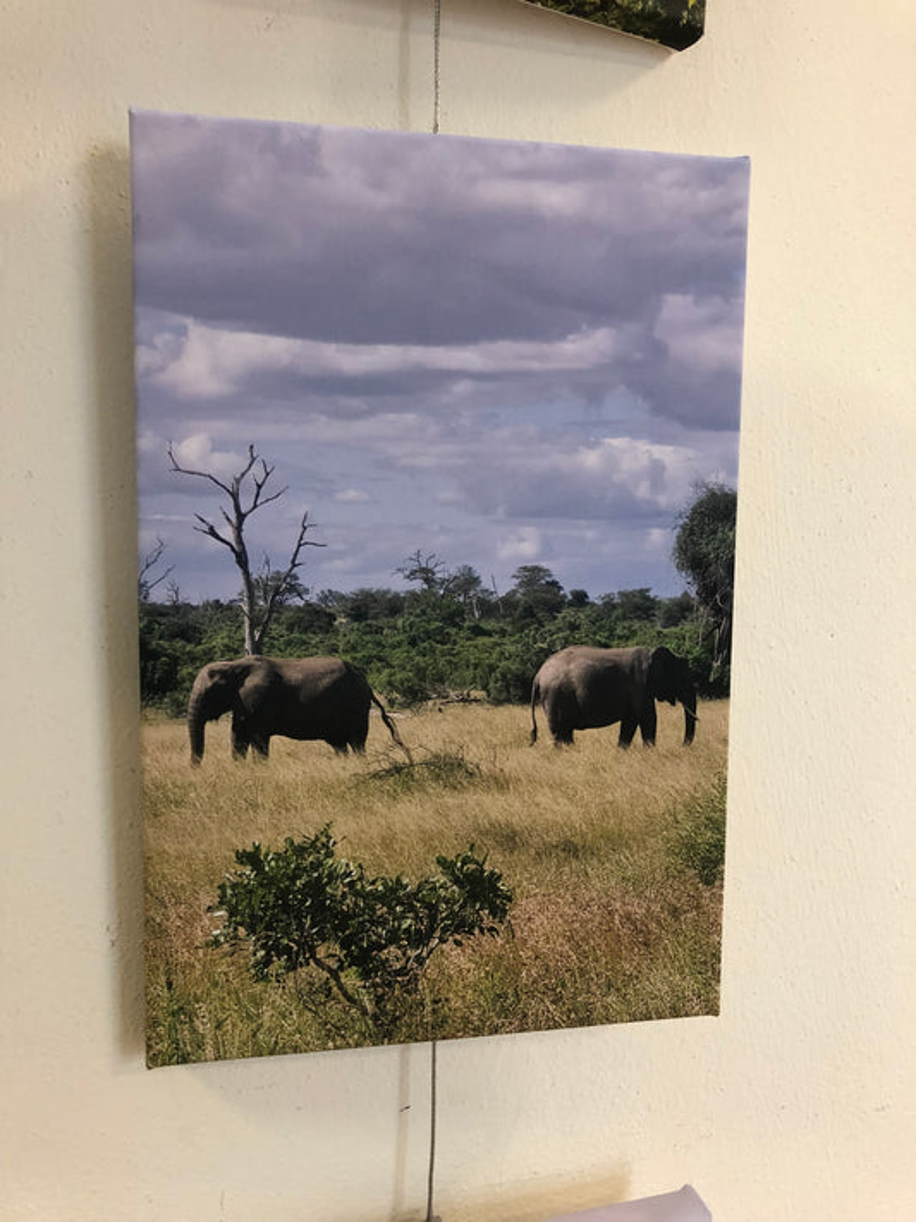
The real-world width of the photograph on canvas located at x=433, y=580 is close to 0.390 metres.
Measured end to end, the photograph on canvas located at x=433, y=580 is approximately 0.590 metres.
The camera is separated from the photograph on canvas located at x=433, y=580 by 0.970 metres.
